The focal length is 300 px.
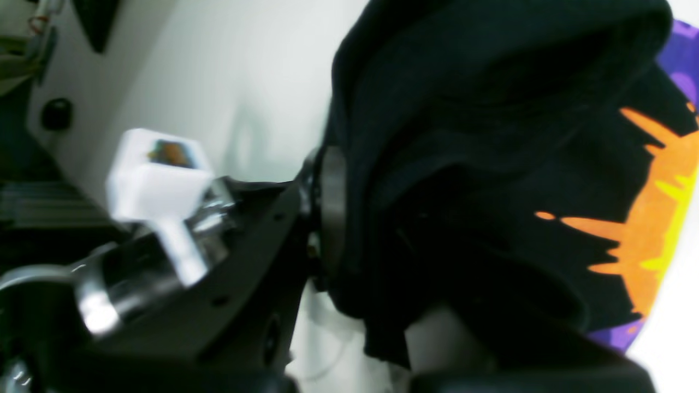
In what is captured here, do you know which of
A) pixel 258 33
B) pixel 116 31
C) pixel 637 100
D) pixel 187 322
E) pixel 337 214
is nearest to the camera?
pixel 187 322

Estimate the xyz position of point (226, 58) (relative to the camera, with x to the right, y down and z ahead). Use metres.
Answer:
(-0.140, -0.159, 0.340)

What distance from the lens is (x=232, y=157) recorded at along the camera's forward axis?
337 millimetres

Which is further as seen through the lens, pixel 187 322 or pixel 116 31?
pixel 116 31

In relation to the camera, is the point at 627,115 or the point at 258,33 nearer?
the point at 627,115

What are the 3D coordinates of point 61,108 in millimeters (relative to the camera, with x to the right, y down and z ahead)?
(-570, -174, 583)

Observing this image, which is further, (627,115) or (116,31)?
(116,31)

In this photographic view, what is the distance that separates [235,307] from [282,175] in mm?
253

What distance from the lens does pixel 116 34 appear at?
0.474 metres

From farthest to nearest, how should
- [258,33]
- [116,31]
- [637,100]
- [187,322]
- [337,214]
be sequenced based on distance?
[116,31] > [258,33] > [637,100] > [337,214] > [187,322]

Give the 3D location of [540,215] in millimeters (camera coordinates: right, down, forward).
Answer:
(97, 9, 152)

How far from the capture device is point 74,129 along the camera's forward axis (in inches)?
22.31

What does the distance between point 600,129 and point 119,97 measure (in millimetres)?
597

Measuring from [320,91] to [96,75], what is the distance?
482 millimetres

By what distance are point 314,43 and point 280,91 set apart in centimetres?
5.7

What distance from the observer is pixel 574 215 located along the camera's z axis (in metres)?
0.152

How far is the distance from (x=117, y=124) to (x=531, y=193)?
22.73 inches

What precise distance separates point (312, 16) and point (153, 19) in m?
0.288

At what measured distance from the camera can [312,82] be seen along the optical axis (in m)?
0.282

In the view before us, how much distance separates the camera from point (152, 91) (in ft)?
1.372

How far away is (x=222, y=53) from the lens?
345 millimetres

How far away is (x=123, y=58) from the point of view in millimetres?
461

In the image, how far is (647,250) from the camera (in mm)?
156
